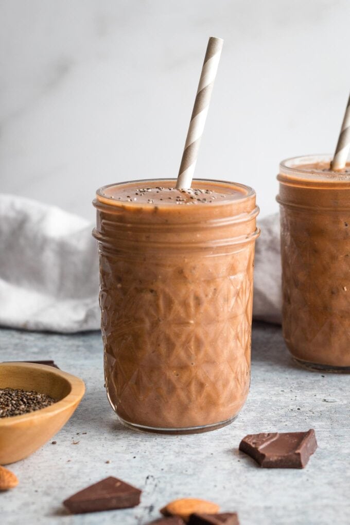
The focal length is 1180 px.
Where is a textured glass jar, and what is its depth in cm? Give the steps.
Pixel: (177, 308)
Edge pixels: (173, 181), (177, 431)
Size in the image = sqrt((177 - 173)^2 + (431 - 181)^2) = 250 px
Physical size ≈ 10.1 cm
Distance = focal length * physical size / size in the image = 1180 * 10.1 / 250 = 47.7 cm
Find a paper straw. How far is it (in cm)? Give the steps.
Pixel: (199, 112)
Edge pixels: (182, 188), (216, 38)
Size in the image = sqrt((216 - 182)^2 + (188 - 38)^2) = 154 px
Physical size ≈ 6.2 cm
Distance = focal length * physical size / size in the image = 1180 * 6.2 / 154 = 47.5 cm
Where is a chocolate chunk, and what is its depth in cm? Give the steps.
Pixel: (280, 449)
Edge pixels: (239, 449), (316, 448)
Size in the image = sqrt((316 - 239)^2 + (449 - 448)^2) = 77 px
Physical size ≈ 3.0 cm
Distance = focal length * physical size / size in the image = 1180 * 3.0 / 77 = 46.0 cm
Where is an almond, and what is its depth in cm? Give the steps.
Pixel: (189, 507)
Edge pixels: (160, 509), (218, 506)
Size in the image = sqrt((218 - 160)^2 + (509 - 506)^2) = 58 px
Physical size ≈ 2.1 cm
Distance = focal length * physical size / size in the image = 1180 * 2.1 / 58 = 42.7 cm
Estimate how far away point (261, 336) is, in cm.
62.1
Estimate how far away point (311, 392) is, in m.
0.53
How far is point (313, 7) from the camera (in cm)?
63.4
